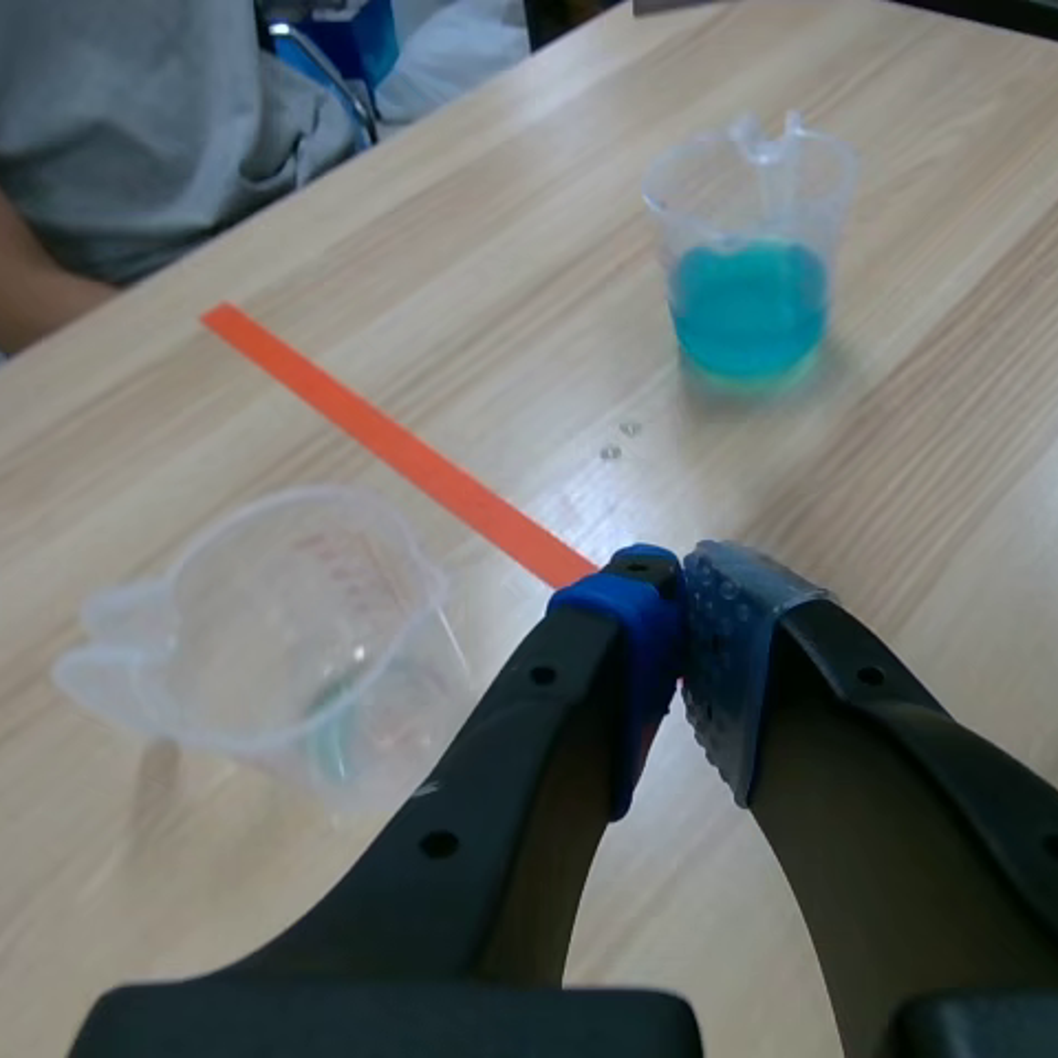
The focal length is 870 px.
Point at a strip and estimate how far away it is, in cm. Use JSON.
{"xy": [452, 486], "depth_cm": 40.4}
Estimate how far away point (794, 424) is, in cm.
40.7
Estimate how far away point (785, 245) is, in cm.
36.2
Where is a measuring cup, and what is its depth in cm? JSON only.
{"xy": [289, 651], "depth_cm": 33.4}
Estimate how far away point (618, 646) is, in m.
0.085
